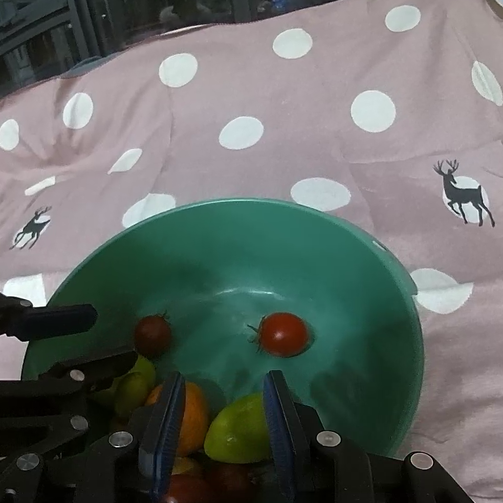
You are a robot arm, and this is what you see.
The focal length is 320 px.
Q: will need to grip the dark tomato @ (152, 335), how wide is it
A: 2.8 cm
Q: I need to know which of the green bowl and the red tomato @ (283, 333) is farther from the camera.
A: the red tomato
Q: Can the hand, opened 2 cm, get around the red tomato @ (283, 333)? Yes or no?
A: no
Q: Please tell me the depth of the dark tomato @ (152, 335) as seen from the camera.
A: 21.9 cm
